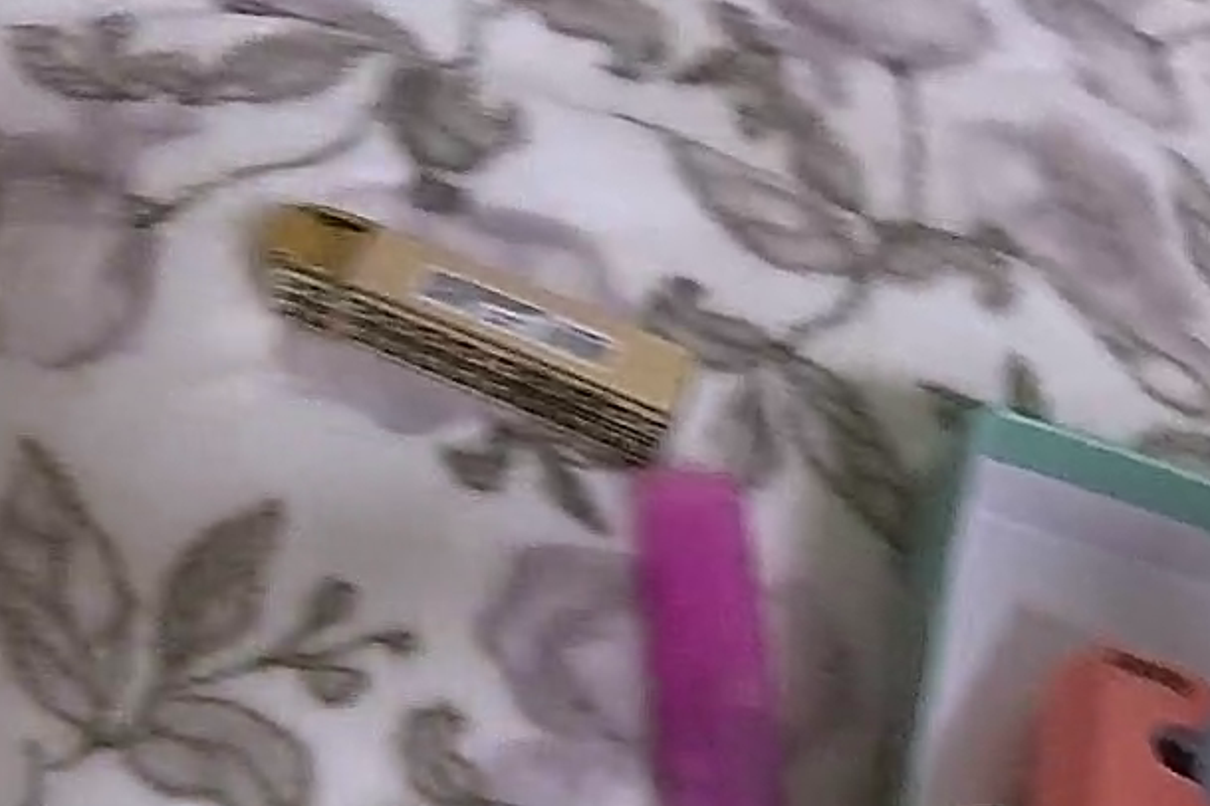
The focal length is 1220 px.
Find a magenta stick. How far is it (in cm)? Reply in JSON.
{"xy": [713, 691], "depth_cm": 20.2}
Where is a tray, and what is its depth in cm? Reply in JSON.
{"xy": [911, 711], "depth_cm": 18.7}
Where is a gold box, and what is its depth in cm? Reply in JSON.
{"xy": [475, 324], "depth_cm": 21.6}
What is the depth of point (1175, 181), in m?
0.282
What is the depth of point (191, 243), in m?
0.241
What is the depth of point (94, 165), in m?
0.247
